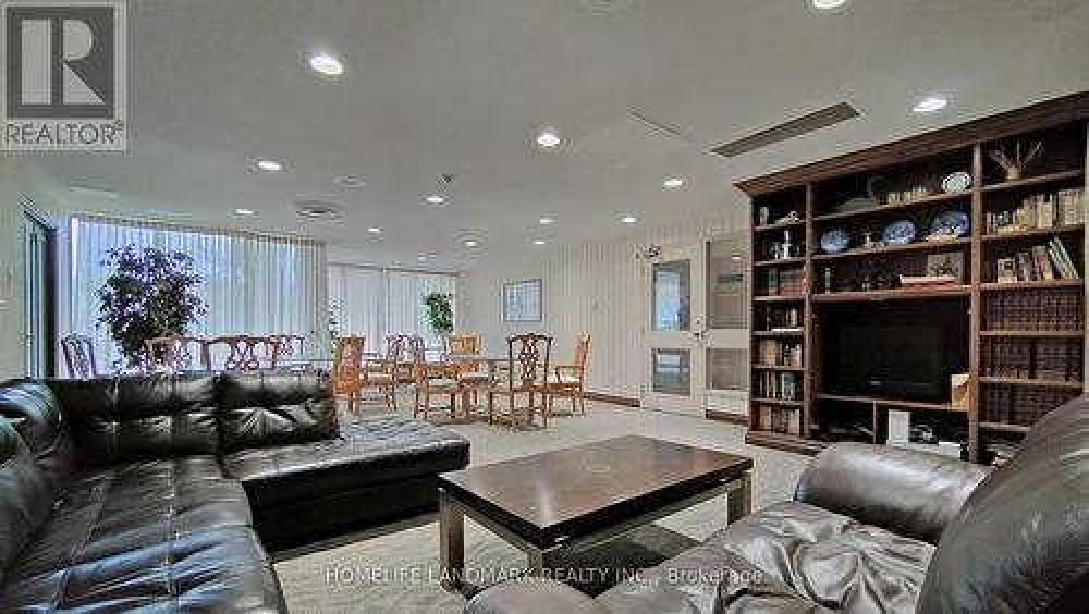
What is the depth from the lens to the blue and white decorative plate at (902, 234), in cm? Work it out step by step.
Opposite edges: (882, 232), (917, 232)
Actual span across the line of sight ~ 27.0 cm
Span in pixels = 917 - 882 = 35 px
Focal length ~ 480 px
Distance from the camera = focal length * actual span / span in pixels = 480 * 27.0 / 35 = 370.3 cm
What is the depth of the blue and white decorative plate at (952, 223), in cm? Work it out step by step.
Opposite edges: (931, 224), (970, 224)
Actual span across the line of sight ~ 28.3 cm
Span in pixels = 970 - 931 = 39 px
Distance from the camera = focal length * actual span / span in pixels = 480 * 28.3 / 39 = 348.3 cm
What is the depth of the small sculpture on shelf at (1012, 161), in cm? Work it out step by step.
Opposite edges: (988, 157), (1044, 145)
Actual span across the line of sight ~ 37.8 cm
Span in pixels = sqrt((1044 - 988)**2 + (157 - 145)**2) = 57 px
Distance from the camera = focal length * actual span / span in pixels = 480 * 37.8 / 57 = 318.3 cm
